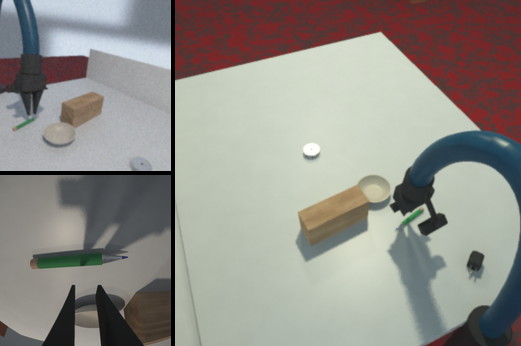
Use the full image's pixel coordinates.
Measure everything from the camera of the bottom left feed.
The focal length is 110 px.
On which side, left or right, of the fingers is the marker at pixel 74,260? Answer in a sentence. Relative to my fingers, the marker at pixel 74,260 is on my left.
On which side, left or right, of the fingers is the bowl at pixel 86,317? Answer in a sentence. Relative to my fingers, the bowl at pixel 86,317 is on my right.
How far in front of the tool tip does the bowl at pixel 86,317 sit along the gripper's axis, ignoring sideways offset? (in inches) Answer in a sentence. Only counting the approach direction, the bowl at pixel 86,317 is forward of the fingertip plane by 2.0 inches.
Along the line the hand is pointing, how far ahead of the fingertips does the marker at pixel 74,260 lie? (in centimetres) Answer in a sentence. Counting only the direction the gripper points, the marker at pixel 74,260 is ahead of the jaw tips by 2.4 centimetres.
